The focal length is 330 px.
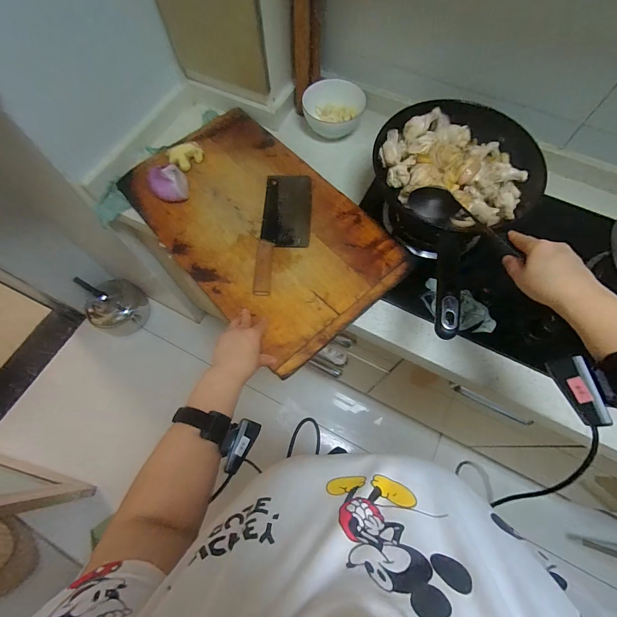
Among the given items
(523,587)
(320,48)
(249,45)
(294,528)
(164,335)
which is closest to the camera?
(523,587)

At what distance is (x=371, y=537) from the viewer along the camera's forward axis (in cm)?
22.6

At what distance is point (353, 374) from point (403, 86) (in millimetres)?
935

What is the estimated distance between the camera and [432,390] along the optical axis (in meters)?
1.364

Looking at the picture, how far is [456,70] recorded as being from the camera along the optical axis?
31.98 inches

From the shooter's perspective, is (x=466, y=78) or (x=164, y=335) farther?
(x=164, y=335)

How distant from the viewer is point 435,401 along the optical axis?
135.8 centimetres

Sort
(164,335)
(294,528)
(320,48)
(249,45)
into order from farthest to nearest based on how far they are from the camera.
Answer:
(164,335) > (320,48) > (249,45) > (294,528)

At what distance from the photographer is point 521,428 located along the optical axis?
115.3cm

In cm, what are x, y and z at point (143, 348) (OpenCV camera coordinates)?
(-81.1, 19.7, 161.3)

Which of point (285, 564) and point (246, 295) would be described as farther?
point (246, 295)

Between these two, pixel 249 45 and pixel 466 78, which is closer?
pixel 249 45

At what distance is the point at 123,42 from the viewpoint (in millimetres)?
734

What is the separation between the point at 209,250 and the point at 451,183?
1.600 feet

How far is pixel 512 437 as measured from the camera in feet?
3.872

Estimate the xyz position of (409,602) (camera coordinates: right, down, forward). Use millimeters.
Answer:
(57, 165, 184)

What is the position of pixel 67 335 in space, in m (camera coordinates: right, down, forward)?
(-1.190, 0.135, 1.619)

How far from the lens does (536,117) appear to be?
774 mm

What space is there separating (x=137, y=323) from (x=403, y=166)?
4.480 ft

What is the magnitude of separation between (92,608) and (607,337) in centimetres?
47.8

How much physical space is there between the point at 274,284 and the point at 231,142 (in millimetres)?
407

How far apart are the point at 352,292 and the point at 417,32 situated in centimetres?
67.6

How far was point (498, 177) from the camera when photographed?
63.7cm
